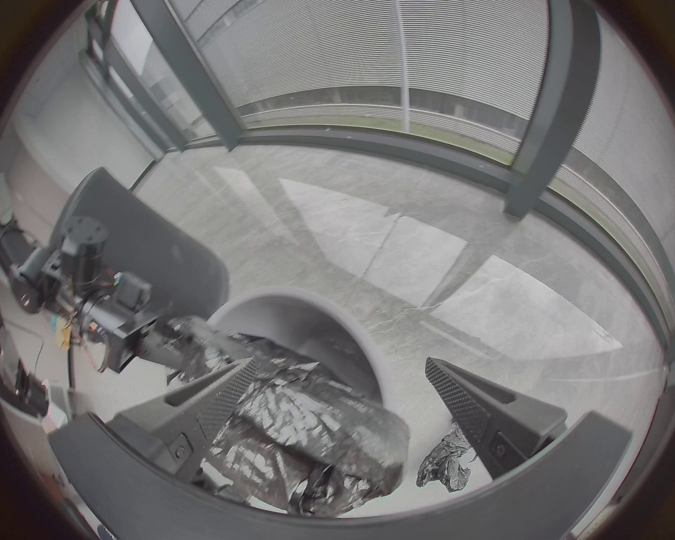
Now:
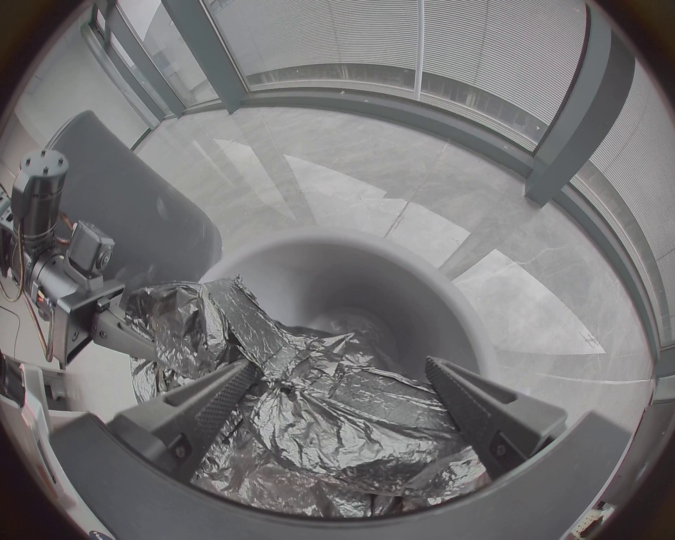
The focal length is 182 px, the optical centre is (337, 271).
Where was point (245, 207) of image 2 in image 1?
[248, 245]
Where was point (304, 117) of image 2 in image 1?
[296, 155]
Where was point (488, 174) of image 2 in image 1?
[465, 195]
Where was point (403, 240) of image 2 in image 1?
[384, 270]
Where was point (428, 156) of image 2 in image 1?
[407, 187]
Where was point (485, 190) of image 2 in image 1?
[462, 212]
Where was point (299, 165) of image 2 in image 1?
[292, 204]
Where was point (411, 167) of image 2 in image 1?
[391, 200]
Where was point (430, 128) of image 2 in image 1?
[410, 156]
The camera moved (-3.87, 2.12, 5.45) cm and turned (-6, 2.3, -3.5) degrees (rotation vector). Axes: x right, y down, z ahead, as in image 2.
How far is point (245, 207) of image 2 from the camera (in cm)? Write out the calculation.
In image 1: (248, 245)
Lens distortion: too large to triangulate
Depth ≈ 43.6 cm
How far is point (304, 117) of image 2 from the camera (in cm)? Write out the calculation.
In image 1: (296, 155)
Lens distortion: too large to triangulate
Depth ≈ 54.2 cm
